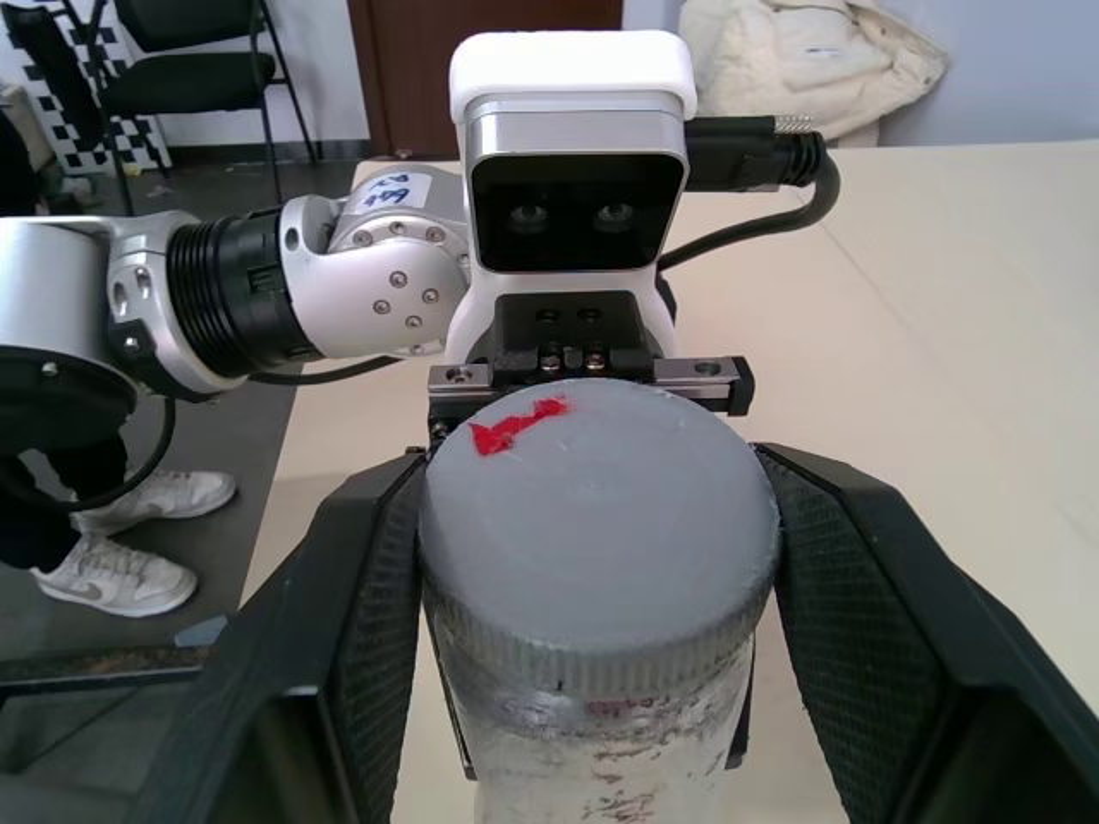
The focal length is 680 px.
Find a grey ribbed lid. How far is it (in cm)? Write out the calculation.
Pixel: (601, 553)
Opposite edges: (421, 538), (777, 538)
Size in the image = 777 - 421 = 356 px
Actual size ≈ 4.5 cm
Depth = focal length × actual size / size in the image = 680 × 4.5 / 356 = 8.6 cm
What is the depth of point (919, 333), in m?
0.443
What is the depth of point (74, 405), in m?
0.229
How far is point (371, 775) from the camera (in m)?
0.066
